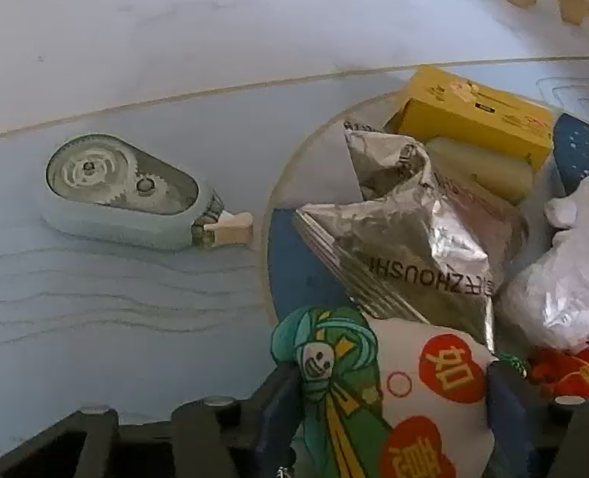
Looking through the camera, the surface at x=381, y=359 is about 143mm away.
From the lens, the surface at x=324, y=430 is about 137mm away.
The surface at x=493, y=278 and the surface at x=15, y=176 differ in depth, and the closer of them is the surface at x=493, y=278.
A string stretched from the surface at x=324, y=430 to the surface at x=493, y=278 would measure 88mm.
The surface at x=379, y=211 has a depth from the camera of 189mm.
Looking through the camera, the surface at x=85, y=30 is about 317mm away.
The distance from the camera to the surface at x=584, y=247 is 206mm.
